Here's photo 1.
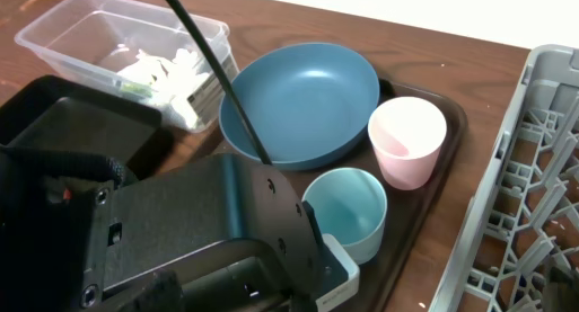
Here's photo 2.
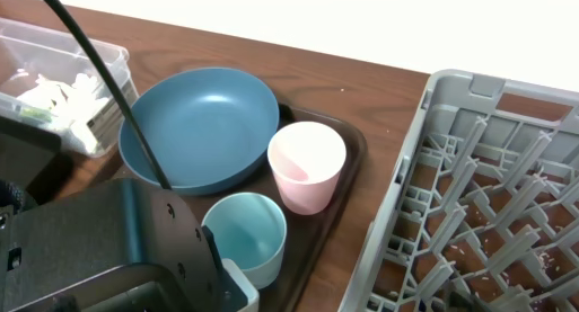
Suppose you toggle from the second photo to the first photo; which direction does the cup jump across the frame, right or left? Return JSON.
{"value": "right"}

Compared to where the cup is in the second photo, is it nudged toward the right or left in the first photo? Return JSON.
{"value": "right"}

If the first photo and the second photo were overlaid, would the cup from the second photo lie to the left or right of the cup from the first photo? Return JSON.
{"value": "left"}

